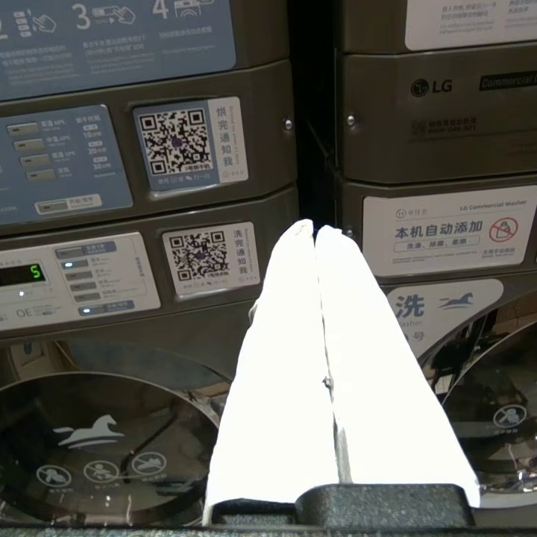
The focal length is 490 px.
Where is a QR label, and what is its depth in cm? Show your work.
Pixel: (211, 252)
Endpoints: (170, 265), (256, 252)
Size in pixels = √((256 - 170)² + (265 - 252)²) = 87 px
Physical size ≈ 9.9 cm
Depth = focal length × physical size / size in pixels = 490 × 9.9 / 87 = 55.8 cm
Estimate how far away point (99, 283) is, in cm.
55.3
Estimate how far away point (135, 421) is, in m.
0.726
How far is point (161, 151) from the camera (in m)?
0.483
